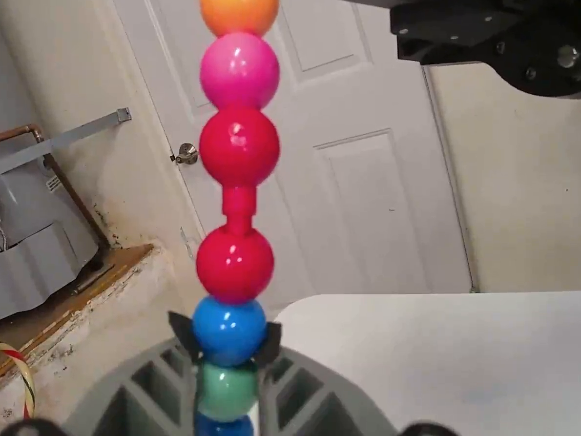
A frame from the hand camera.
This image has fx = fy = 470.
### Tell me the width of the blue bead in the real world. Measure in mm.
19

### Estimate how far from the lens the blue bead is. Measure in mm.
120

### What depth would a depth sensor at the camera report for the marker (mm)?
114

